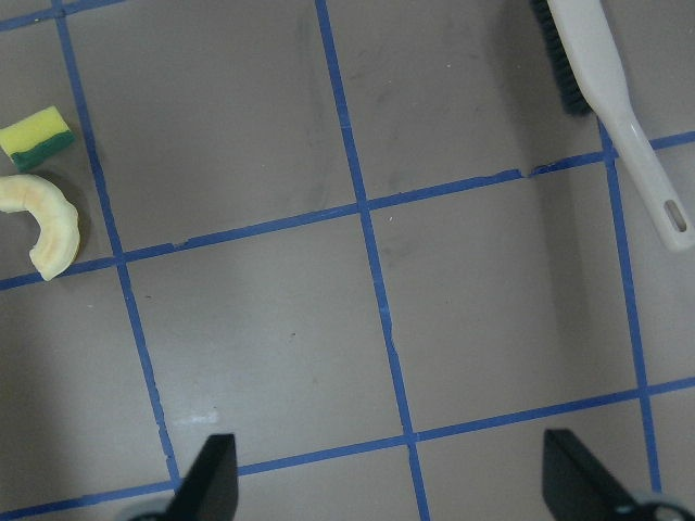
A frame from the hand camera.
Operator: The spot at (586, 201) is how far from the camera? No need to be exact. Write numbers in words.
Robot: four hundred eighty-three millimetres
Operator: Distance between the spot at (344, 498) and the spot at (586, 201) please
No need to be exact. Write numbers in words.
Robot: three hundred eighty-five millimetres
Operator: Report the depth value at the spot at (344, 498). No need to be exact. Write numbers in words.
Robot: five hundred nineteen millimetres
Operator: What distance separates the spot at (547, 89) from the camera? No need to be exact. Write numbers in words.
Robot: four hundred seventy-one millimetres
Operator: Depth of the spot at (210, 38) from the viewer? No need to be exact. Write numbers in words.
Robot: four hundred sixty-eight millimetres
Operator: Estimate depth: the spot at (281, 384). No need to be exact. Write numbers in words.
Robot: five hundred six millimetres
Operator: Find the depth of the spot at (74, 180). No need to be exact. Write numbers in words.
Robot: four hundred eighty-six millimetres
